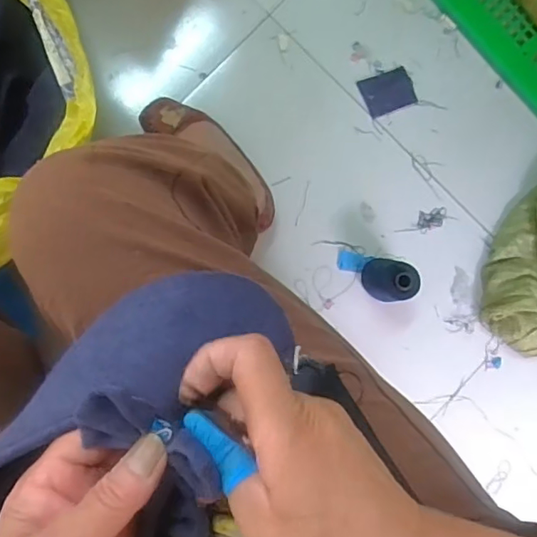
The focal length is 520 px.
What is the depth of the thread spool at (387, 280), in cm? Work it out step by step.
Edges: (360, 280), (420, 280)
Physical span ~ 8.5 cm
Span in pixels = 420 - 360 = 60 px
Distance from the camera = focal length * physical span / span in pixels = 520 * 8.5 / 60 = 73.7 cm
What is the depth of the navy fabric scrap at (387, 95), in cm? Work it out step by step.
Edges: (363, 100), (412, 82)
Physical span ~ 8.0 cm
Span in pixels = sqrt((412 - 363)**2 + (100 - 82)**2) = 52 px
Distance from the camera = focal length * physical span / span in pixels = 520 * 8.0 / 52 = 80.0 cm
